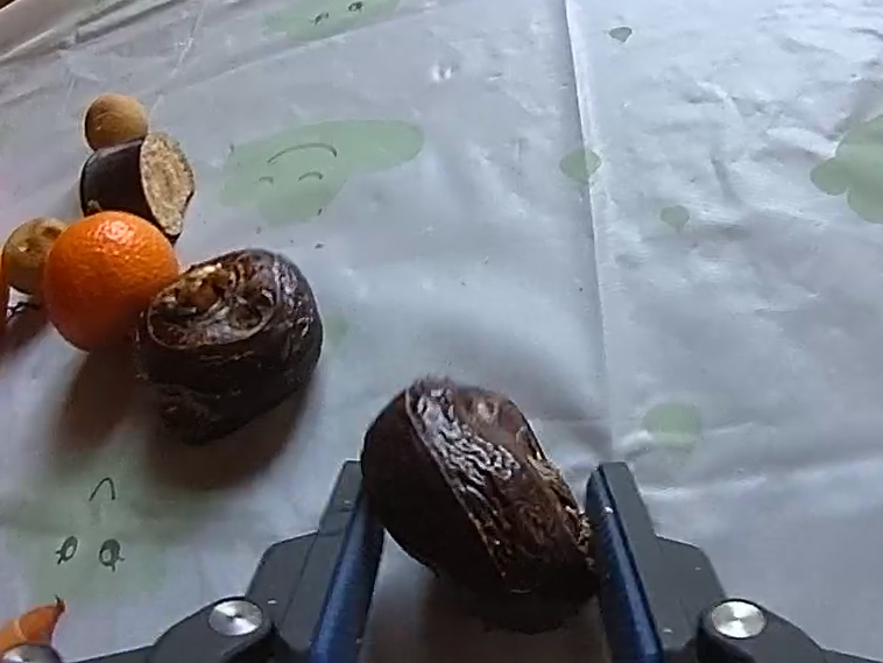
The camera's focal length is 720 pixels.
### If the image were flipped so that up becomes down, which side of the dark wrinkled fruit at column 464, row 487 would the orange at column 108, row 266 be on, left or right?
left

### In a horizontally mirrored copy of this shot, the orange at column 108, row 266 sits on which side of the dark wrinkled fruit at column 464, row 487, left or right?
right

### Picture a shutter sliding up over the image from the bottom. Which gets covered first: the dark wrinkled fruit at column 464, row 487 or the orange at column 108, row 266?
the dark wrinkled fruit

